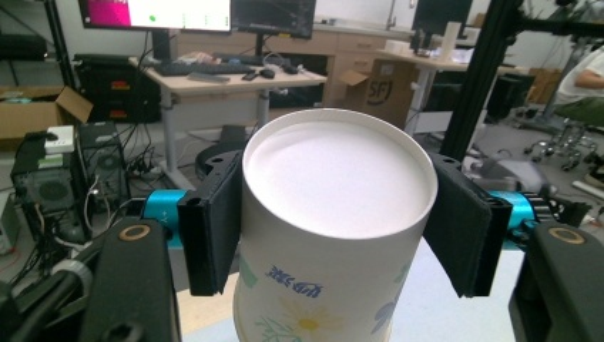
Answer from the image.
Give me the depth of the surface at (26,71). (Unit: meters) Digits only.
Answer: 2.101
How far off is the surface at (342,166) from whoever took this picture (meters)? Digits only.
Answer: 0.081
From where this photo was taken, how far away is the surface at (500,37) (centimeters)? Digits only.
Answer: 111.9
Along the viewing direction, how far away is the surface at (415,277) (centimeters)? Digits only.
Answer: 42.3
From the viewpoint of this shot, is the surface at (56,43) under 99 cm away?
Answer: No.
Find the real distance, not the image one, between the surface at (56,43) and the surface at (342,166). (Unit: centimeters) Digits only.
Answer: 271.1
